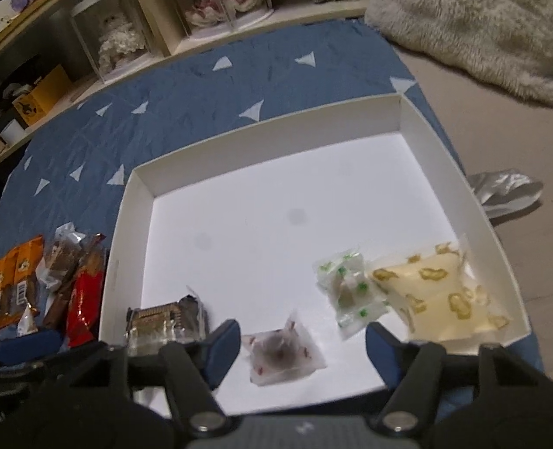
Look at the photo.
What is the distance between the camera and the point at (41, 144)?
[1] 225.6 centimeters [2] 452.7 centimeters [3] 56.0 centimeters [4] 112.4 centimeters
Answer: 3
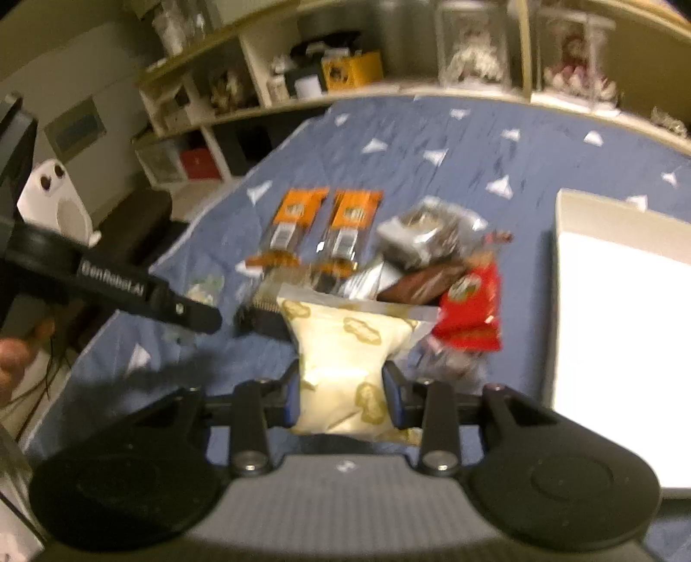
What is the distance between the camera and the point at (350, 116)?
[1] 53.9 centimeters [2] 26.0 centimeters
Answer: 1
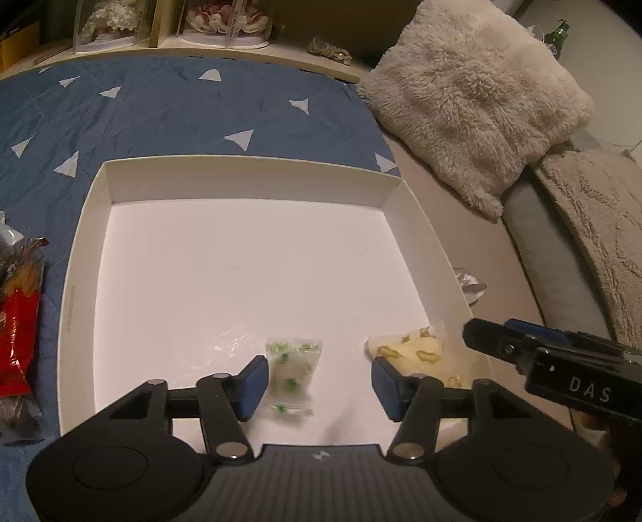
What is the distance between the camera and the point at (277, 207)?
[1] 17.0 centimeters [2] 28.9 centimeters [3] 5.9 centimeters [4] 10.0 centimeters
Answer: 2
